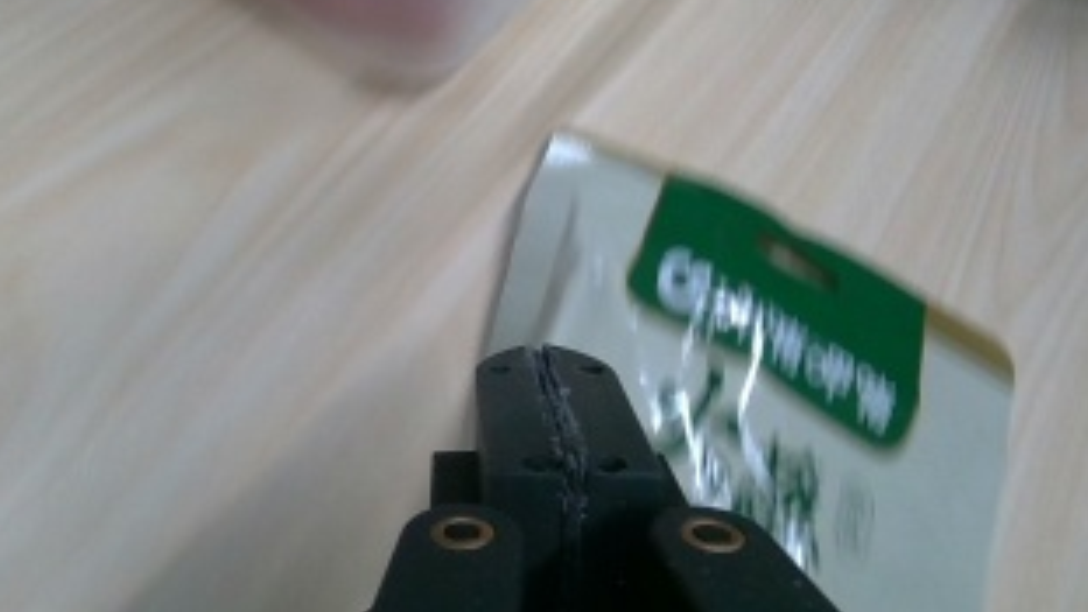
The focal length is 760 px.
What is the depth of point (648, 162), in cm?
19.4
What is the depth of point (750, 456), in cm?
16.3
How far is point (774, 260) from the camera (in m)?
0.182
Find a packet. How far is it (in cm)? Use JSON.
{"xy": [820, 393], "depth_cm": 17.1}
